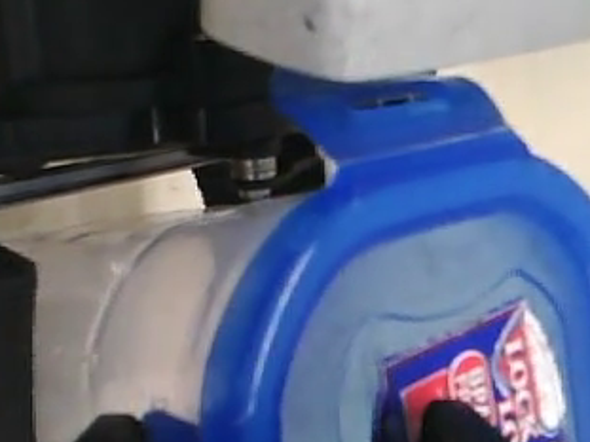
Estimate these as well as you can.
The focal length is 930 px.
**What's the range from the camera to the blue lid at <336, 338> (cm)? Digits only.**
11.4

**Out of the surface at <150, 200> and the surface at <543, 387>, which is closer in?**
surface at <543, 387>

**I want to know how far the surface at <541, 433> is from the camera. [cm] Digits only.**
13.6

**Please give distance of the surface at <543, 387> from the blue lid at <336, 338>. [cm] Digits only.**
4.0

